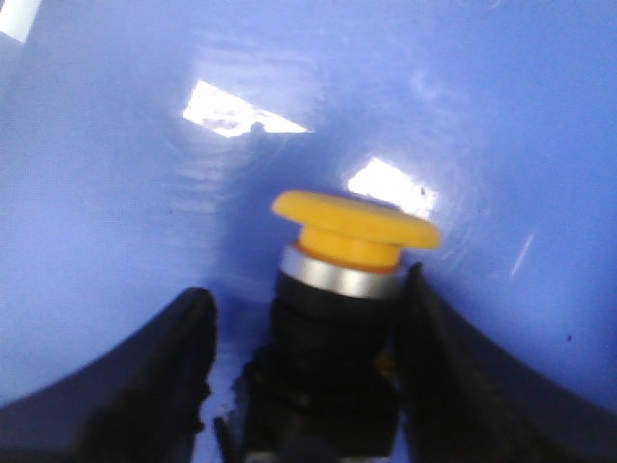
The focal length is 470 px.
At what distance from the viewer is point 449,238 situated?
0.13 meters

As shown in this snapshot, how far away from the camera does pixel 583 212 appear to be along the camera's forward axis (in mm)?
130

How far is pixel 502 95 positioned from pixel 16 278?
143 mm

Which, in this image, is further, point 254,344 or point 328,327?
point 254,344

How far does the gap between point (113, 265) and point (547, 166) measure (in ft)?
0.40

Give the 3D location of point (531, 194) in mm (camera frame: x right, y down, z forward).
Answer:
(61, -4, 130)

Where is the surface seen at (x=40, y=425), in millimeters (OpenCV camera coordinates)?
(-36, 29, 63)

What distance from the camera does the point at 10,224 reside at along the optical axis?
132 millimetres

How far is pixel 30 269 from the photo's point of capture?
0.13m

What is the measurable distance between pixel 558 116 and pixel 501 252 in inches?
1.55

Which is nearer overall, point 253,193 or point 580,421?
point 580,421

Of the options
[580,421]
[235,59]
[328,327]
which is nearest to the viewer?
[580,421]

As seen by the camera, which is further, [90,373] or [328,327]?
[328,327]

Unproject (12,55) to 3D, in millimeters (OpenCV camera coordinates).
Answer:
(-79, -41, 127)

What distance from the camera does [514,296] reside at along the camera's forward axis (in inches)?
5.20

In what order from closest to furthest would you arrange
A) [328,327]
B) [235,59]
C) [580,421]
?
[580,421] < [328,327] < [235,59]

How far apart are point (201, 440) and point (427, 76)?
120 mm

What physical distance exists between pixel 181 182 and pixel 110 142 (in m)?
0.02

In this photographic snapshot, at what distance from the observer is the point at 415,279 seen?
0.12 m

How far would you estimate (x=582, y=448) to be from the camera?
6.0 centimetres

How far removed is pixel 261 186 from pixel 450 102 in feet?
0.18

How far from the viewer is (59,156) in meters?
0.13

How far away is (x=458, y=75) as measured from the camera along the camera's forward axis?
12.7 centimetres
